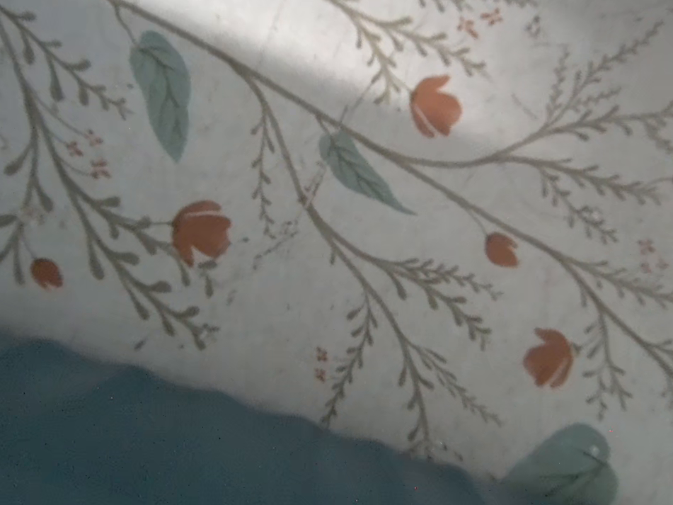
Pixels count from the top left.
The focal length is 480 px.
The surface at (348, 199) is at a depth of 9.9 centimeters.
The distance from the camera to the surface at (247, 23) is 9.6 centimeters.
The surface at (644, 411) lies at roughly 10.3 centimeters from the camera.
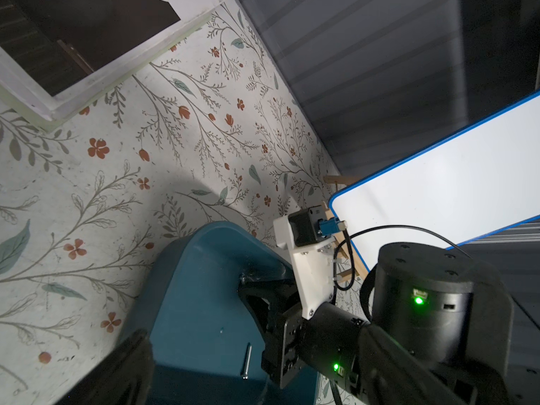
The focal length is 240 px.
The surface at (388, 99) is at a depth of 49.9 centimeters.
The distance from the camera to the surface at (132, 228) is 20.4 centimeters.
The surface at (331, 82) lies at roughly 49.8 centimeters from the camera.
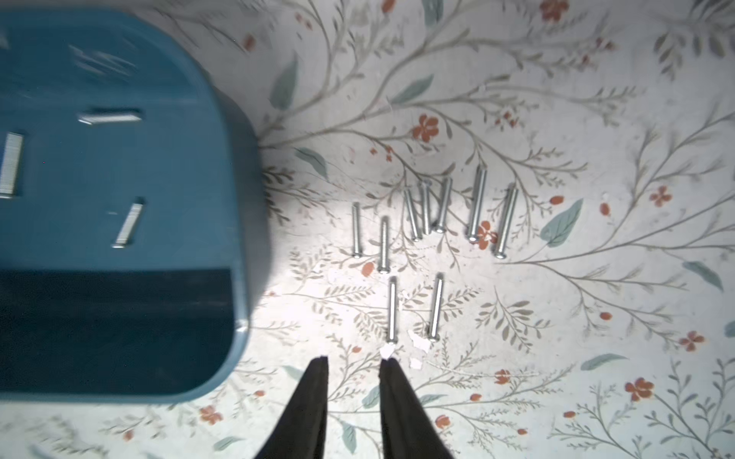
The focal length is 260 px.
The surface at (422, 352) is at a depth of 19.2 centimeters.
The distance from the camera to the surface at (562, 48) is 14.9 centimeters.
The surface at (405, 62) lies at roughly 15.4 centimeters from the camera.
